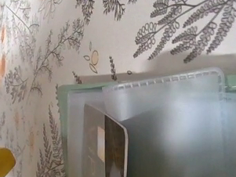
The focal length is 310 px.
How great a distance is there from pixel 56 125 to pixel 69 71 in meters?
0.039

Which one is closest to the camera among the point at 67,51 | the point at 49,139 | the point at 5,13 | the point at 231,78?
the point at 231,78

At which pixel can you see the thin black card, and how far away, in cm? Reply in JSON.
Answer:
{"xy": [108, 167], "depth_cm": 10.4}

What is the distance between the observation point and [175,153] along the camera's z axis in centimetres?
8.8

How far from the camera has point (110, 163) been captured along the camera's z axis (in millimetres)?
103

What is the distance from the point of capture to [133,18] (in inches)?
4.85

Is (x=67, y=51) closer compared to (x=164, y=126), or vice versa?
(x=164, y=126)

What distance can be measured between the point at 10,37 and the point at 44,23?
0.129 meters

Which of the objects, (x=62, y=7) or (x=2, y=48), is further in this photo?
(x=2, y=48)

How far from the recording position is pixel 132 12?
0.409 feet

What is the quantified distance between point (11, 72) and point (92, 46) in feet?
0.662

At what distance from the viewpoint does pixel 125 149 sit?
0.308 ft

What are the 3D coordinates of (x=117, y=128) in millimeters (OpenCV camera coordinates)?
(0, 13, 100)

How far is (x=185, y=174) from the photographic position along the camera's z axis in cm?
8.5

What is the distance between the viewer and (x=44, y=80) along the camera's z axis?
224 millimetres

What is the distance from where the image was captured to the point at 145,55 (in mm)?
114

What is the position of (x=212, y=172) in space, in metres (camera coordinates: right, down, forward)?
(0.024, 0.022, 0.078)

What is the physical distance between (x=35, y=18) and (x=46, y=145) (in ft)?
0.343
